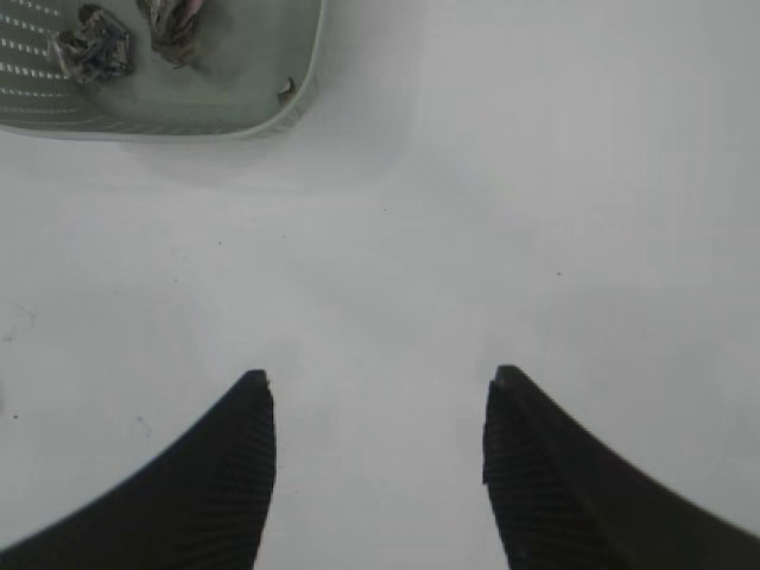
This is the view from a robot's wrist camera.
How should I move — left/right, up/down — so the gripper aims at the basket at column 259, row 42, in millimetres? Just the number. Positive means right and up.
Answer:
[-56, 52]
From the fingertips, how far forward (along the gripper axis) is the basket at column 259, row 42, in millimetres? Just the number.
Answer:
224
